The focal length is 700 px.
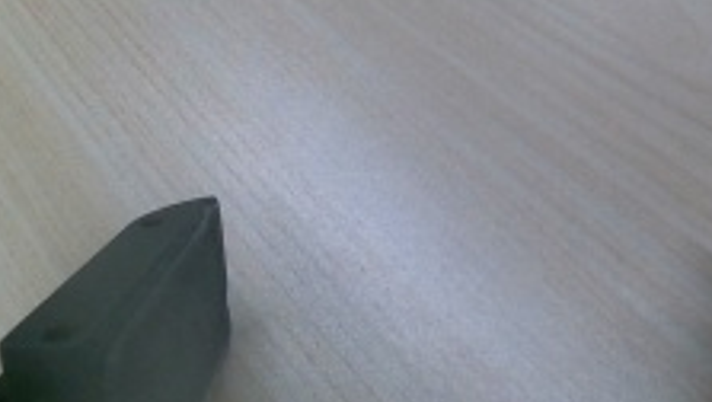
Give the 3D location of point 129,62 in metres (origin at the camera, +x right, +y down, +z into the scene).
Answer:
(-0.042, -0.026, 0.134)

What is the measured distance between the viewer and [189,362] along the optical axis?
83 mm

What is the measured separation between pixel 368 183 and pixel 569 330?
0.04 m

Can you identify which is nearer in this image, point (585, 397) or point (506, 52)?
point (585, 397)

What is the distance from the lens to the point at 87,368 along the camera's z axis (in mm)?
64

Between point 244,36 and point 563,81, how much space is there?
6.1 centimetres

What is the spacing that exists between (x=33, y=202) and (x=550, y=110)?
0.09 m

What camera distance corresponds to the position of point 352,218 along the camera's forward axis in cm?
11.4

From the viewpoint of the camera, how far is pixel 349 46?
0.13 m

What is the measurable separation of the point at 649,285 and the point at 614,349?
12 mm

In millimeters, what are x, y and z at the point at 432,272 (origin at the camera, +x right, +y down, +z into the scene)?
(12, 11, 108)

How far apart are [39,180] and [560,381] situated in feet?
0.30

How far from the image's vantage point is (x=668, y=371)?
97 mm

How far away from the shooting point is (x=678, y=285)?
0.10m

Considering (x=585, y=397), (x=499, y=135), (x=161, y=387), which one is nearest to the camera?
(x=161, y=387)

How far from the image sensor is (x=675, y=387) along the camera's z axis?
9.5 cm

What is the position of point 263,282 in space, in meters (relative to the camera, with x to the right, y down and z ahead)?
(-0.014, 0.013, 0.110)

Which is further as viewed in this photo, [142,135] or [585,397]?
[142,135]

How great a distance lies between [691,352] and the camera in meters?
0.10

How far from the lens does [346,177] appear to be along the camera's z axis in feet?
0.39

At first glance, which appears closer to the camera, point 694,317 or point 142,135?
point 694,317

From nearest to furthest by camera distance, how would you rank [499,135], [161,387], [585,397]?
[161,387] < [585,397] < [499,135]

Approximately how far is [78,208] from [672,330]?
0.317ft
